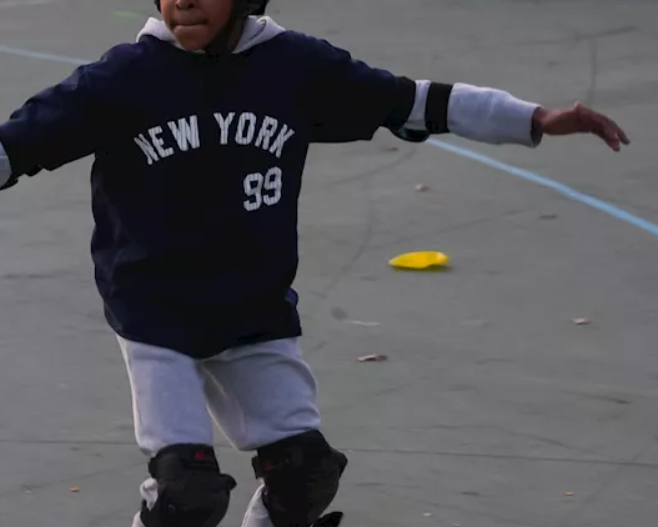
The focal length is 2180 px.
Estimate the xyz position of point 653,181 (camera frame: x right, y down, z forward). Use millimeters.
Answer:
(1630, -410, 11090)

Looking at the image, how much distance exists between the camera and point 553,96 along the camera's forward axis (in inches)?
553

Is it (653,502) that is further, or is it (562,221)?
(562,221)

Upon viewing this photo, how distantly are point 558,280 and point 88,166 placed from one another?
373 centimetres

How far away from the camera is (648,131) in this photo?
496 inches

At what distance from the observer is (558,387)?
23.7 ft

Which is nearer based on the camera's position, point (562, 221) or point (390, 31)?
point (562, 221)

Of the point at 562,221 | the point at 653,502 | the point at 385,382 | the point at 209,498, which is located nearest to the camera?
the point at 209,498

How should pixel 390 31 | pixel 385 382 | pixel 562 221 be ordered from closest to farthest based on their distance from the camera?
pixel 385 382, pixel 562 221, pixel 390 31

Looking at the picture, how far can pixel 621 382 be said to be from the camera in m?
7.30

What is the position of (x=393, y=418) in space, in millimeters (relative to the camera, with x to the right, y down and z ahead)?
(203, 487, 6842)

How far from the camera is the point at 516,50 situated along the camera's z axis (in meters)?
16.4

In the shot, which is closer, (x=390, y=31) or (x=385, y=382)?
(x=385, y=382)

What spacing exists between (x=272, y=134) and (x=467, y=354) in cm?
346

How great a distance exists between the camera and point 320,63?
4394 millimetres

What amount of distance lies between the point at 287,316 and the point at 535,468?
2.15m

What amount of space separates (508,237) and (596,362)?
88.5 inches

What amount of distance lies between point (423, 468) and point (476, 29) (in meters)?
11.9

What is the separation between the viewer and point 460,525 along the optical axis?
583 cm

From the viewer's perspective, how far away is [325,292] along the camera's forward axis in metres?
8.67

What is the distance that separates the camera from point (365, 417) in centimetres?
686

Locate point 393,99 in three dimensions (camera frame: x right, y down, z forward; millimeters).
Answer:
(132, -335, 4468)

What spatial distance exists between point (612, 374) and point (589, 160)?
4.54 m
